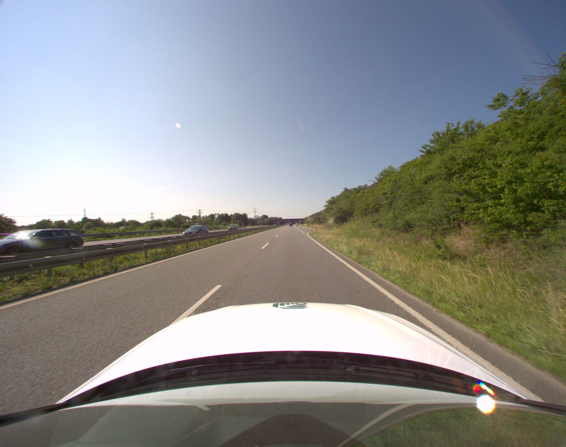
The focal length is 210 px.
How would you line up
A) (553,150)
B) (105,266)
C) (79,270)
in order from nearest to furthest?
(553,150), (79,270), (105,266)

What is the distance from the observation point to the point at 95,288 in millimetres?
5188

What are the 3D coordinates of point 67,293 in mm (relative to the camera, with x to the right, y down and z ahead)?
(-5066, 1629, 4891)

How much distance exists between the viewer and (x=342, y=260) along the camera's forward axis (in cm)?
846

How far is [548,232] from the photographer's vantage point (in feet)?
18.2

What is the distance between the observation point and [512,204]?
6461 millimetres

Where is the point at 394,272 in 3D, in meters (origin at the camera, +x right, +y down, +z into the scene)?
(2.95, 1.35, 5.83)

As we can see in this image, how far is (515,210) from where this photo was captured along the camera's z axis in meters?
6.17

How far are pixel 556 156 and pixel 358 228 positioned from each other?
15.1m

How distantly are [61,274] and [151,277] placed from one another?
3.24 m

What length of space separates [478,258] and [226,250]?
1132 centimetres

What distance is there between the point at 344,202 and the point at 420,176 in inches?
955

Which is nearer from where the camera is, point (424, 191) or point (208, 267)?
point (208, 267)

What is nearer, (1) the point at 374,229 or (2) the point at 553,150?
(2) the point at 553,150

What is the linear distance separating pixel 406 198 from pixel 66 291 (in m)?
14.6

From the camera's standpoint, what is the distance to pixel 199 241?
16.6 meters

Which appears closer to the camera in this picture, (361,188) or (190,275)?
(190,275)

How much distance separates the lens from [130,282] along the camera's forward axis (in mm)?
5642

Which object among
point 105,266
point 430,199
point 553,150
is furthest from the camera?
point 430,199

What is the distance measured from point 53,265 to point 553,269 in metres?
11.8

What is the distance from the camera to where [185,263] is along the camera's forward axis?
829 centimetres

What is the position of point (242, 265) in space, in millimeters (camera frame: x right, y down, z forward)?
(-1661, 1595, 7984)

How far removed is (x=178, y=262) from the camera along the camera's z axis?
8.76 metres
